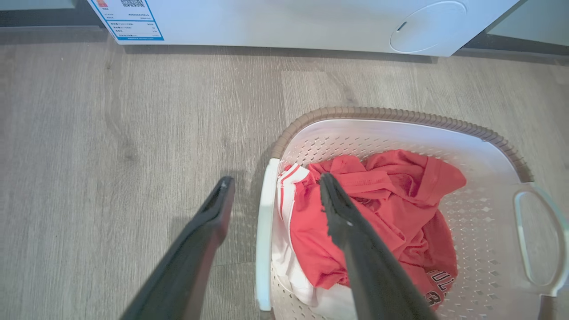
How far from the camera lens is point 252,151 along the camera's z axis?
34.1cm

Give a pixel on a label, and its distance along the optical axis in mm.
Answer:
(129,20), 281 mm

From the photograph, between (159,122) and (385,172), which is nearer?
(385,172)

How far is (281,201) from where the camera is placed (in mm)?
260

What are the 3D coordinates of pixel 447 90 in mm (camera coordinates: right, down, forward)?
(339, -131, 442)

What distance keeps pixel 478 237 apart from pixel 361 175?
0.168 m

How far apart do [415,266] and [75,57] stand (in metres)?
0.601

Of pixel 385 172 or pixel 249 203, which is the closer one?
pixel 385 172

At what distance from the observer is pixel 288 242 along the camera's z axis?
0.259 m

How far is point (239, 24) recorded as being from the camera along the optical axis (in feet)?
1.009

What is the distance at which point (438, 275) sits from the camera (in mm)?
284

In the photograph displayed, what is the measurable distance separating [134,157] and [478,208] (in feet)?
1.546

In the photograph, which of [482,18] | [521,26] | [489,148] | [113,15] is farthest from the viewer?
[521,26]

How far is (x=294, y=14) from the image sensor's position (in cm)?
29.8

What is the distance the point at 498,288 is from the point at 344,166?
21.9 cm

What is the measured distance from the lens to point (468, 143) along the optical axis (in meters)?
0.240

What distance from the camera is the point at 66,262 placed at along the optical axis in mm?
270

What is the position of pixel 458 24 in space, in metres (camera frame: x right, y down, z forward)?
(0.279, -0.206, 0.335)
